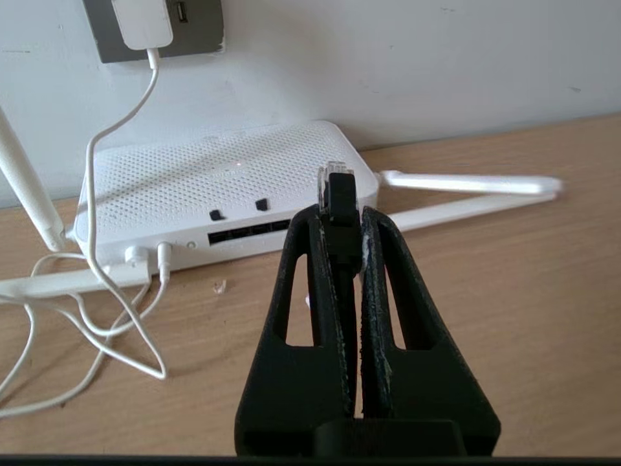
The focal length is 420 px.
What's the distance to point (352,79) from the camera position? Around 34.9 cm.
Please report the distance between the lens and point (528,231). I'd estimate 29.8 cm.
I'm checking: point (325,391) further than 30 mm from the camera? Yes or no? yes
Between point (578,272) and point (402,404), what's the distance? 24.8 cm or so.
